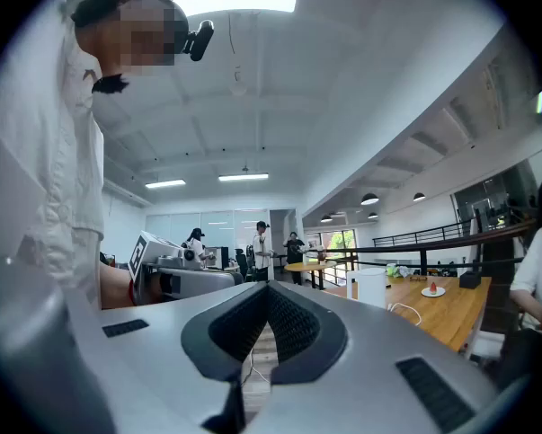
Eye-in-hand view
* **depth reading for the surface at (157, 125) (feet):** 7
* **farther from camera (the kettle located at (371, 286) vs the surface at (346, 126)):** surface at (346, 126)
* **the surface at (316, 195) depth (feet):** 11
